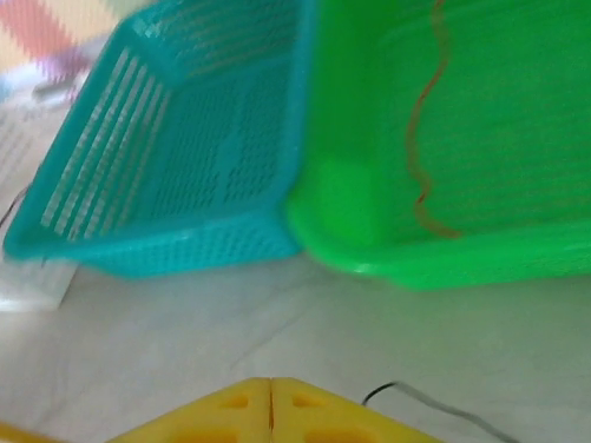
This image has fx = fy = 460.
<question>Judging from the image, how far is the spot at (x=262, y=174) from the spot at (x=188, y=80), in millimeters?</question>
<answer>225 mm</answer>
<question>Give the 3D distance separating the spot at (x=411, y=83) and the spot at (x=564, y=2). (in millimeters)</question>
<answer>144 mm</answer>
<question>Tell me which of the spot at (x=314, y=430) and the spot at (x=262, y=174) sits nearer to the lens.</question>
<answer>The spot at (x=314, y=430)</answer>
<question>Estimate depth: the spot at (x=562, y=401). (in millimeters)</question>
<answer>256 mm</answer>
<question>What depth would a depth sensor at the camera report for the spot at (x=188, y=80), in millimeters?</question>
<answer>585 mm</answer>
<question>What depth would a depth sensor at the camera report for the spot at (x=564, y=2), in millimeters?</question>
<answer>421 mm</answer>
<question>So how far away from us is the spot at (x=411, y=83) in this picture, in millimeters?</question>
<answer>437 mm</answer>
